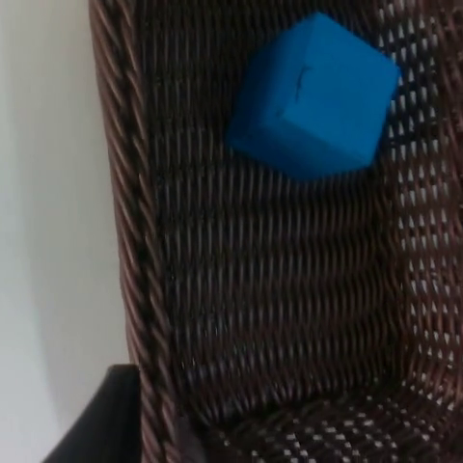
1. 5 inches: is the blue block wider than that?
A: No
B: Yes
A
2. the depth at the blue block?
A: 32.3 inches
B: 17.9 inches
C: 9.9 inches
C
